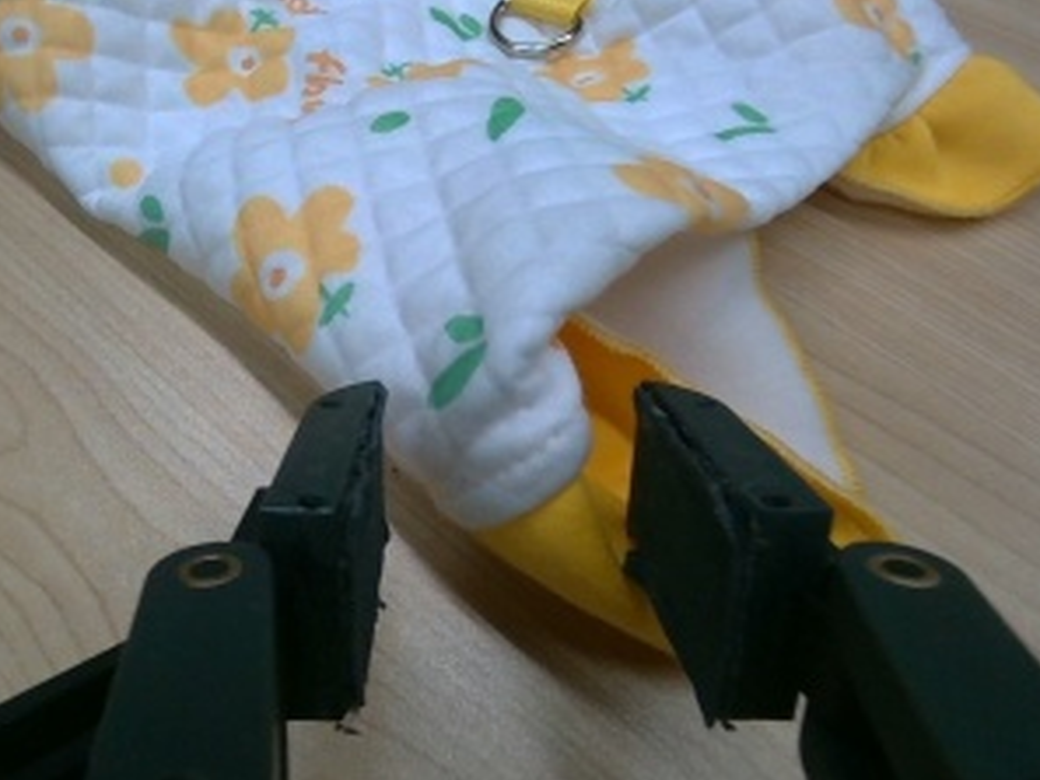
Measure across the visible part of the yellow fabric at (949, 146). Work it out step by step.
Actual size ≈ 2.9 cm
Opposite edges: (919, 110), (999, 207)
Size in the image = √((999 − 919)² + (207 − 110)²) = 126 px
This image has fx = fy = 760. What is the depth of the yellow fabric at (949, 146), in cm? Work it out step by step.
Depth = focal length × actual size ÷ size in the image = 760 × 2.9 ÷ 126 = 17.5 cm
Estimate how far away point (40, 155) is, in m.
0.162
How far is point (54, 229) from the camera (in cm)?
16.6
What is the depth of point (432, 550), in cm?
12.7
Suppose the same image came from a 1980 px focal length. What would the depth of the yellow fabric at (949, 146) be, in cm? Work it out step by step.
Depth = focal length × actual size ÷ size in the image = 1980 × 2.9 ÷ 126 = 45.6 cm
